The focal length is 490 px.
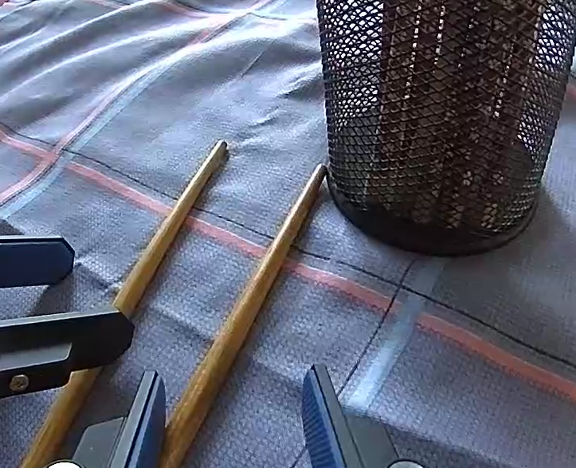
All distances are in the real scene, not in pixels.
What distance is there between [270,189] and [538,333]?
10.6 cm

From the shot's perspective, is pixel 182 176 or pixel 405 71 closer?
pixel 405 71

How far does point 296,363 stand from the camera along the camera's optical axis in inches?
5.28

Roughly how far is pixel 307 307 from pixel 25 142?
0.173m

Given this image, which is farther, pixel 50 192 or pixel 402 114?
pixel 50 192

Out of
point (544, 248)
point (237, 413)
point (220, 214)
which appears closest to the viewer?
point (237, 413)

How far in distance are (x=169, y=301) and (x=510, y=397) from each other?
107mm

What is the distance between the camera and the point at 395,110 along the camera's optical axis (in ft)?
0.416

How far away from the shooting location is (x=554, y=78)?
0.372ft

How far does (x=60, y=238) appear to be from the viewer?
156 millimetres

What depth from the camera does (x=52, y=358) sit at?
10.7 centimetres

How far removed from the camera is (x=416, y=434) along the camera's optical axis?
0.115m

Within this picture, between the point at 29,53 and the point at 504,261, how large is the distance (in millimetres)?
318

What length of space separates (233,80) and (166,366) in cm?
15.1

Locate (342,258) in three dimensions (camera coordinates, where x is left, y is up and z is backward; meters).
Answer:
(-0.017, -0.008, -0.156)

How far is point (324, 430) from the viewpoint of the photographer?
9.4 centimetres

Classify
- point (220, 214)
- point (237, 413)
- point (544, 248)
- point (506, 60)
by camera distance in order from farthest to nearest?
1. point (220, 214)
2. point (544, 248)
3. point (237, 413)
4. point (506, 60)

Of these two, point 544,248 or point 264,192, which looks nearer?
point 544,248

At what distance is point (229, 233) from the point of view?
0.554 feet

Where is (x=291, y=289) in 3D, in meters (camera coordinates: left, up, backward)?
(-0.001, -0.017, -0.151)

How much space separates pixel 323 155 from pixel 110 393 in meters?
0.119

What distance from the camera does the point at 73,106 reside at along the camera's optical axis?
0.236 metres

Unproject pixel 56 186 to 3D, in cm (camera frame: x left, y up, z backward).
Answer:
(10.1, 2.2, -19.7)
